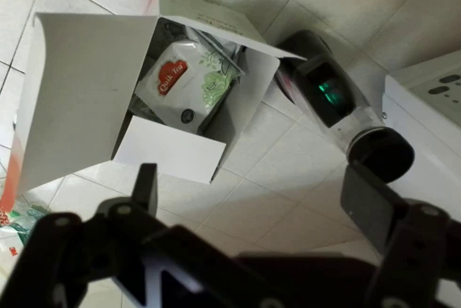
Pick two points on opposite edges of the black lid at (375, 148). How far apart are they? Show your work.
True size ≈ 4.4 cm
Edge pixels: (354, 137), (410, 167)
Apparent size = √((410 - 354)² + (167 - 137)²) = 64 px
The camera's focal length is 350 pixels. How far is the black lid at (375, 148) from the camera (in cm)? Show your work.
Depth = focal length · true size / apparent size = 350 · 4.4 / 64 = 24.1 cm
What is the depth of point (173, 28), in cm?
30.5
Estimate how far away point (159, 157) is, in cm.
29.5
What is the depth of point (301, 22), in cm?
37.3
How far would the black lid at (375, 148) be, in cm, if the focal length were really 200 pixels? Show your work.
Depth = focal length · true size / apparent size = 200 · 4.4 / 64 = 13.8 cm
